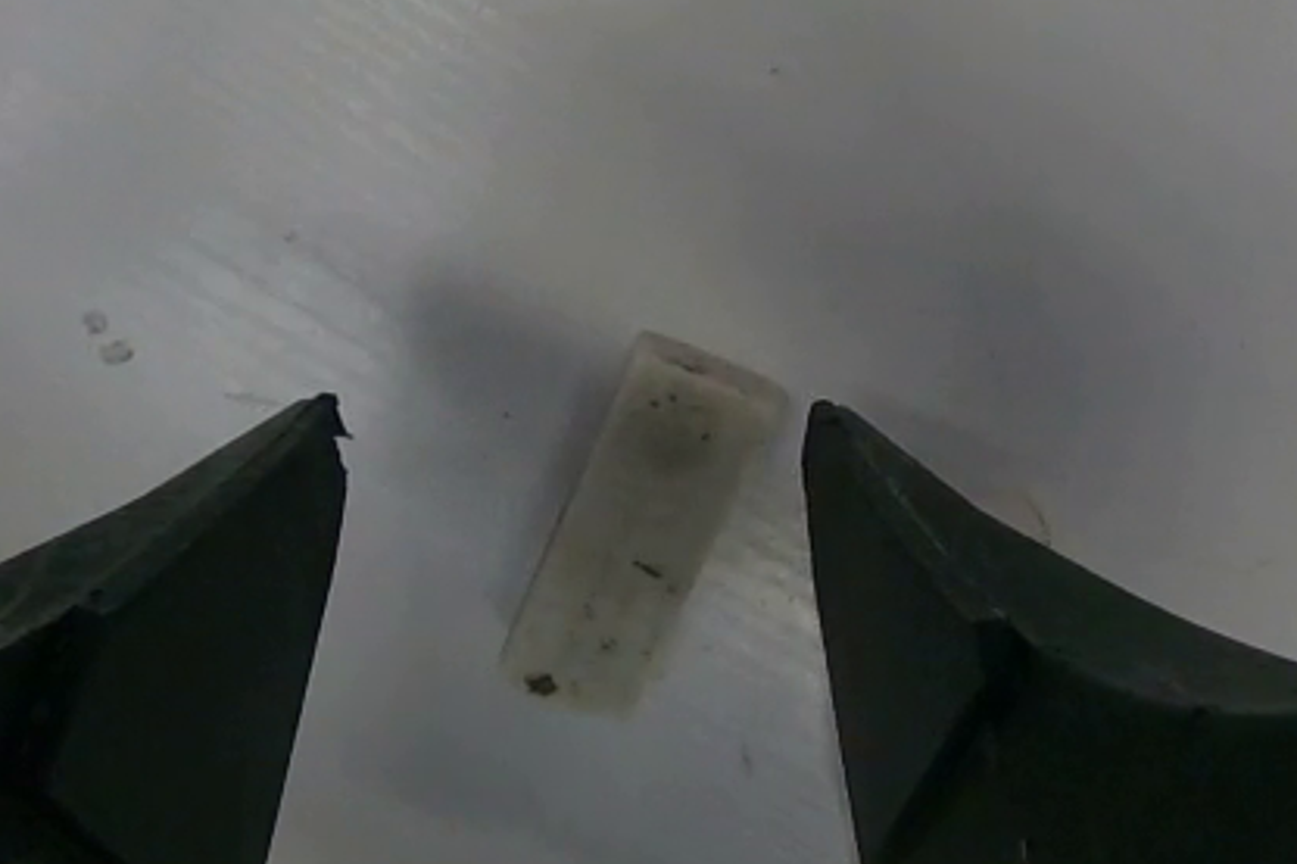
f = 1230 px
The real width of the white eraser at (690, 425) is roughly 20 millimeters.
The distance between the camera and the white eraser at (690, 425) comes out to 164 millimeters.
